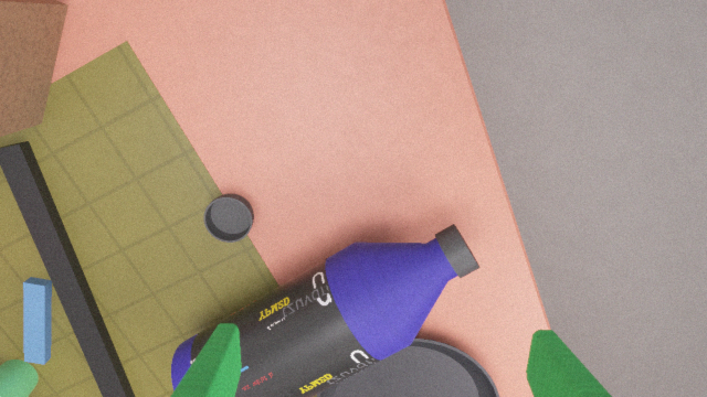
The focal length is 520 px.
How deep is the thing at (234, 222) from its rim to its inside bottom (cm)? around 1.0cm
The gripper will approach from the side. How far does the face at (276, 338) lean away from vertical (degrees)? around 53 degrees
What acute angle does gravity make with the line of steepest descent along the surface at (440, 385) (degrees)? around 90 degrees
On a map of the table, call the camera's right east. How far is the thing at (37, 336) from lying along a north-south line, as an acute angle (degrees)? around 11 degrees
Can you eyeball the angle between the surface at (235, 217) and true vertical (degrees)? around 90 degrees
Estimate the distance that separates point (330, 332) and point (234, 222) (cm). around 10.0cm
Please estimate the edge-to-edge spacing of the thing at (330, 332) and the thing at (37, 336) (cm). around 9.9cm
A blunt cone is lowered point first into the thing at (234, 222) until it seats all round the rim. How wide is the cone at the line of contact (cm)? around 2.8cm
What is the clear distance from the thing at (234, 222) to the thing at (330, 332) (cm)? around 3.8cm
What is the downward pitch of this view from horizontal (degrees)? around 71 degrees
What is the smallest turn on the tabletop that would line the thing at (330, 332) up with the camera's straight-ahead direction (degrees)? around 57 degrees
